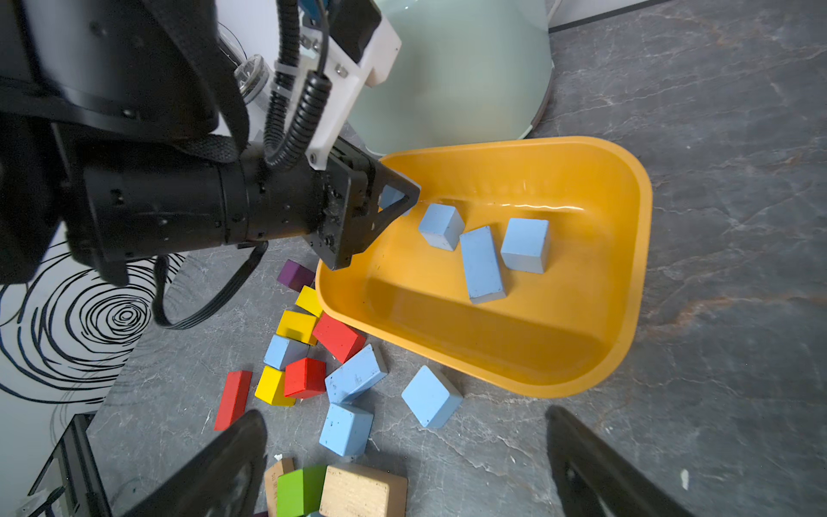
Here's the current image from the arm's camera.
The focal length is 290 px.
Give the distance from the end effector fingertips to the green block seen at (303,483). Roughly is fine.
Roughly 21cm
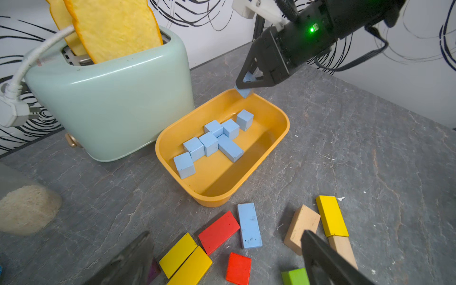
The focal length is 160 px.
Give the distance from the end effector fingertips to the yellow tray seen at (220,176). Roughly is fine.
Roughly 21cm
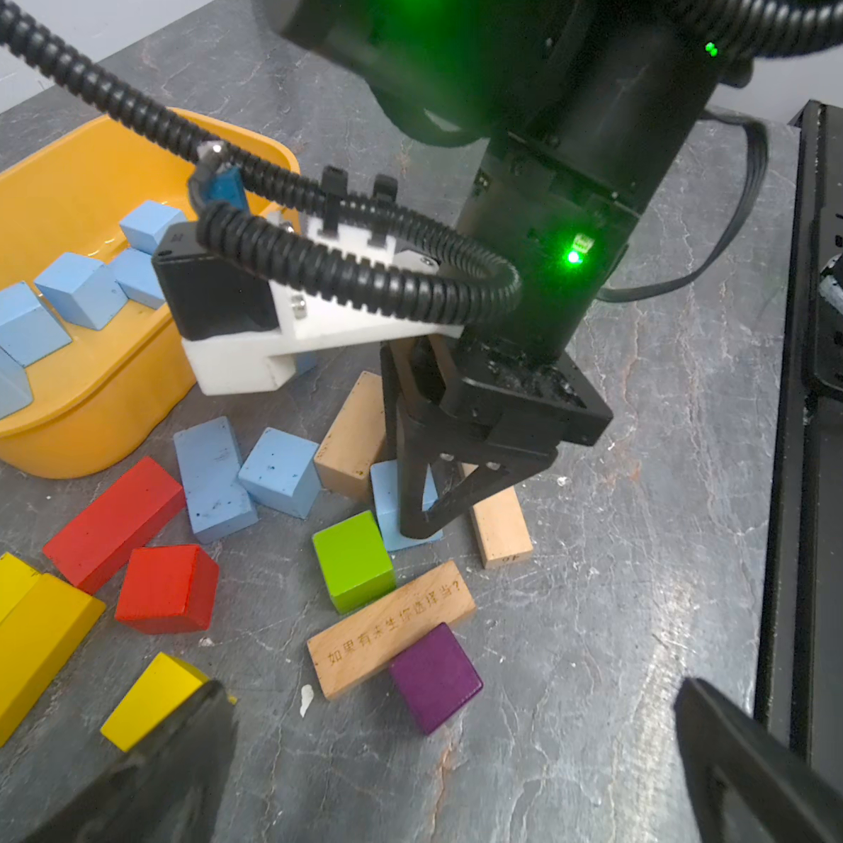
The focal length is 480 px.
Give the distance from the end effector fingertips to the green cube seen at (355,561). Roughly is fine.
Roughly 13cm
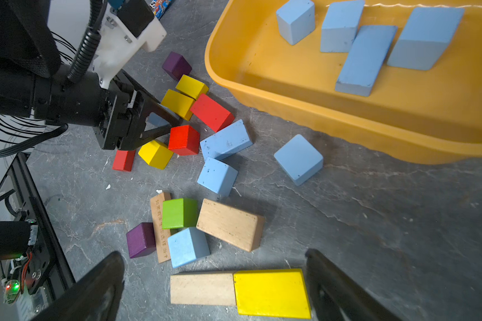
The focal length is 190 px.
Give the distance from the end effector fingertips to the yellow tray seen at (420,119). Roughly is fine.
Roughly 19cm
